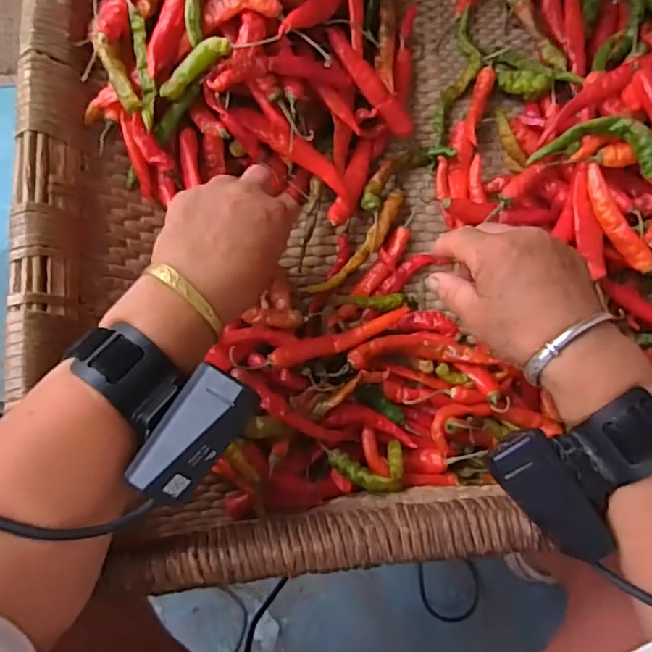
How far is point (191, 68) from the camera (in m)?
0.389
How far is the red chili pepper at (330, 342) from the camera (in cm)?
42.0
